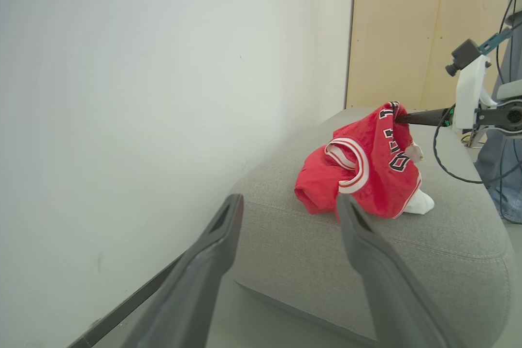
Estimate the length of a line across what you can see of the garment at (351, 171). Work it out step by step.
True size ≈ 20.4 cm
Edges: (295, 185), (421, 154)
Size in pixels = √((421 − 295)² + (185 − 154)²) = 130 px
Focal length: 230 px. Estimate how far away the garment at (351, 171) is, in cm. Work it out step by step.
Depth = focal length × true size / size in pixels = 230 × 20.4 / 130 = 36.1 cm
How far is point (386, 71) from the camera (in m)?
1.828
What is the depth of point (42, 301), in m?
0.430
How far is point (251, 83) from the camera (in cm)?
86.3
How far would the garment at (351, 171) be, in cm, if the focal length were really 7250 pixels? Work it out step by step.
Depth = focal length × true size / size in pixels = 7250 × 20.4 / 130 = 1137.7 cm
